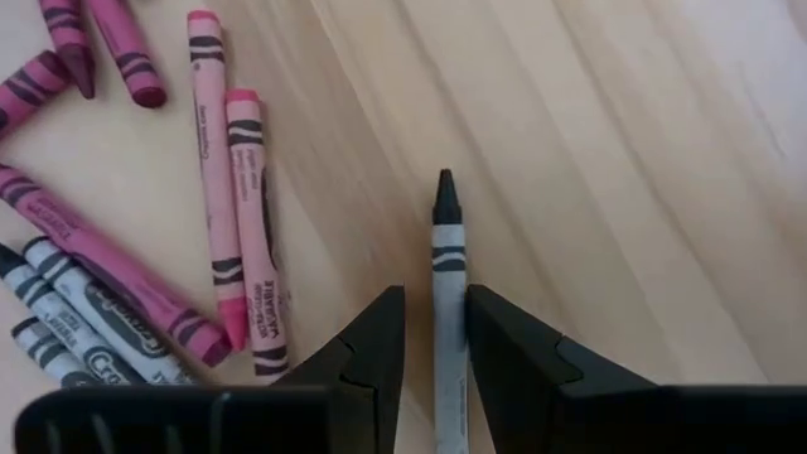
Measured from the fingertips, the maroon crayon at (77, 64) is 12.0 centimeters away.
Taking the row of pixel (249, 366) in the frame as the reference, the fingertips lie above it.
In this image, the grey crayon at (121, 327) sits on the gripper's left.
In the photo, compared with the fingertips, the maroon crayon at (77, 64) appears higher.
